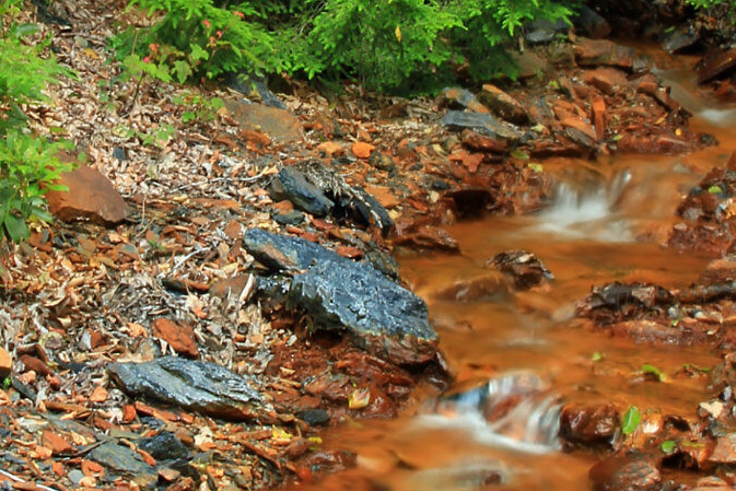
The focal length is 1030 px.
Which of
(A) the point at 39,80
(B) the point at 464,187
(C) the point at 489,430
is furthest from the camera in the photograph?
(B) the point at 464,187

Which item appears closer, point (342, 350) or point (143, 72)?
point (342, 350)

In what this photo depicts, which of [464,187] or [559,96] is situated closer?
[464,187]

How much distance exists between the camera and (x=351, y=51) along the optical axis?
8885 millimetres

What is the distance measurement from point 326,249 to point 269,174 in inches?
42.2

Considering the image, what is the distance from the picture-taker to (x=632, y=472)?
18.3ft

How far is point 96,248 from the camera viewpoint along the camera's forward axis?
6.49 m

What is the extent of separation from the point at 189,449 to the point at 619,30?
29.8ft

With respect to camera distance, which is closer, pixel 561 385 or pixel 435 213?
pixel 561 385

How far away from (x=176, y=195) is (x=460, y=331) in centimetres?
223

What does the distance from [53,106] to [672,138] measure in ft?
19.0

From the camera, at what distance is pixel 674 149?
9.90 m

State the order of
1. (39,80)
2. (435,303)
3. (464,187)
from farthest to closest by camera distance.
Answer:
(464,187) > (435,303) > (39,80)

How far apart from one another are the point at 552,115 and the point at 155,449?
6096mm

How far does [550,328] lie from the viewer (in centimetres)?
730

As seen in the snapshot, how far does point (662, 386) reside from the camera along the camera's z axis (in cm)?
645

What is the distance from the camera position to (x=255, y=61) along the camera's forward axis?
8211 mm

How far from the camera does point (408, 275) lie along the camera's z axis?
25.3 ft

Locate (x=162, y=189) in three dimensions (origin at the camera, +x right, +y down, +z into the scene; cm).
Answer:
(-146, -39, 735)

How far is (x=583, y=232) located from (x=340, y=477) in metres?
4.19

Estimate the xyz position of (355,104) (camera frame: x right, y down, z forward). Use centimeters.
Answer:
(-11, -128, 948)

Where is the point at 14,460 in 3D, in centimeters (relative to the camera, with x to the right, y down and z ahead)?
(-160, 98, 466)

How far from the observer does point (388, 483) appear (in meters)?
5.62
